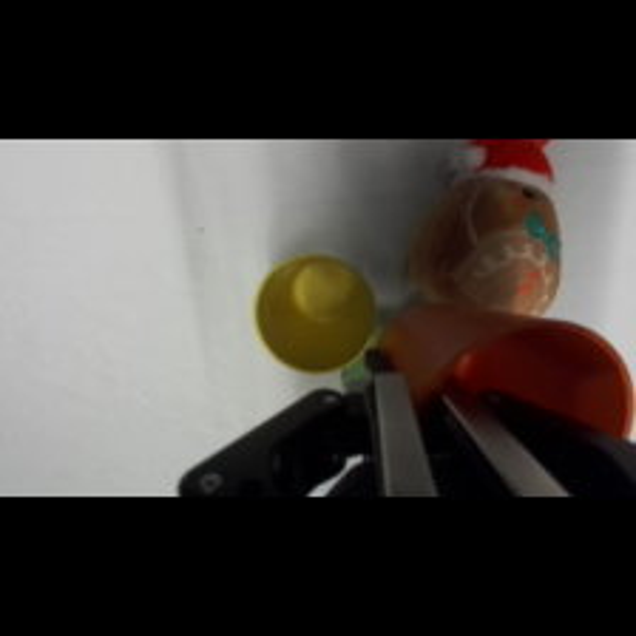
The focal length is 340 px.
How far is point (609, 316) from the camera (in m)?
0.270
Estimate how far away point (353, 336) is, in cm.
24.7
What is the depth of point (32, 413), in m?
0.351
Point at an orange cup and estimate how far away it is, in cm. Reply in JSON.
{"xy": [569, 370], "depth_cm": 13.7}
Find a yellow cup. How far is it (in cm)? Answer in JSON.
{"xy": [313, 313], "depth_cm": 29.1}
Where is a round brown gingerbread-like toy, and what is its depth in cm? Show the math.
Position in the image: (492, 242)
Opposite edges: (418, 227), (557, 227)
Apparent size = 557 - 418 = 139 px
Physical size: about 8.1 cm
Depth = focal length * physical size / apparent size = 340 * 8.1 / 139 = 19.8 cm
